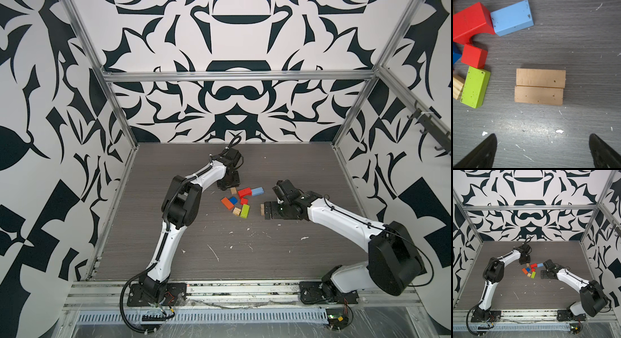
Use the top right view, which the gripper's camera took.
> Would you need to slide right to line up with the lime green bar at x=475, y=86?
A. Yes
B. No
B
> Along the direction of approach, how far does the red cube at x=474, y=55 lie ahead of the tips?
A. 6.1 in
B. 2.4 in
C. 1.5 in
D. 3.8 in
D
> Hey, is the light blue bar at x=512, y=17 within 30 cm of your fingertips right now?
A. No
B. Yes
B
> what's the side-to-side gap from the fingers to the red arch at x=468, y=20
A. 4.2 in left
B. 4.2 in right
A
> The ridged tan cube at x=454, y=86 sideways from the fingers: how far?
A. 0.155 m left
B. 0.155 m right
A
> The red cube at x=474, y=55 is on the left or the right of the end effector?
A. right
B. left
B
